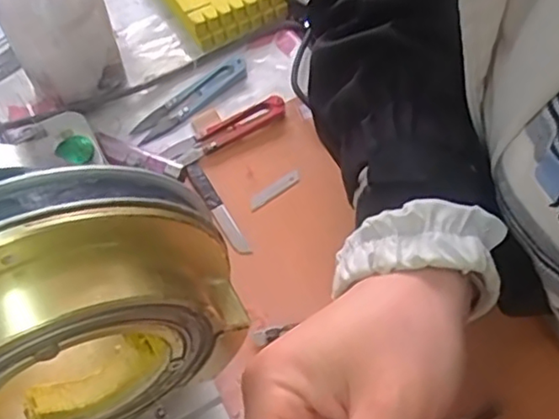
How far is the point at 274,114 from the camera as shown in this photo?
0.442m

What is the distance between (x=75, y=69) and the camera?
0.426m

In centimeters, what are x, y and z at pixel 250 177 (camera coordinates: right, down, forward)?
(-2.0, -2.2, 42.2)

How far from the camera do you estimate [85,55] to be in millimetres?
425

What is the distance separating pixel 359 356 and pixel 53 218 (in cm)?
11.4

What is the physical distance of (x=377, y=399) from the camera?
0.208 meters

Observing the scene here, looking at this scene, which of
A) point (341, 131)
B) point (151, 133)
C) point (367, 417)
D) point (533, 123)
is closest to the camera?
point (367, 417)

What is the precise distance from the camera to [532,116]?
0.793 feet

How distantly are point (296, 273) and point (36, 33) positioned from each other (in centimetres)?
22.7

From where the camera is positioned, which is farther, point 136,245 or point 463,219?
point 463,219

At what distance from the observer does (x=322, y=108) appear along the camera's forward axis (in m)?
0.329

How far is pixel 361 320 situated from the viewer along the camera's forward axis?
0.230 metres

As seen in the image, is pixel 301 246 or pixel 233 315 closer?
pixel 233 315

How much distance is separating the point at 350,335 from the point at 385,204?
7.0 cm

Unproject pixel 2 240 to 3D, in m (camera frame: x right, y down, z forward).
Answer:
(-0.073, 0.008, 0.163)

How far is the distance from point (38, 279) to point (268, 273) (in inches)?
8.35

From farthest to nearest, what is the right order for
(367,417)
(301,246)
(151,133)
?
(151,133), (301,246), (367,417)

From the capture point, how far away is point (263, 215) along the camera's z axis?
0.403m

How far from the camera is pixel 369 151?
28.9 cm

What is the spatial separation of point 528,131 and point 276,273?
0.182 metres

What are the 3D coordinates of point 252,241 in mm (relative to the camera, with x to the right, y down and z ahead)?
(-17, 21, 393)

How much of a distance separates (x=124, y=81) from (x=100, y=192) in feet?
1.002

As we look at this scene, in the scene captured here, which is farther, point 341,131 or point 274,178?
point 274,178
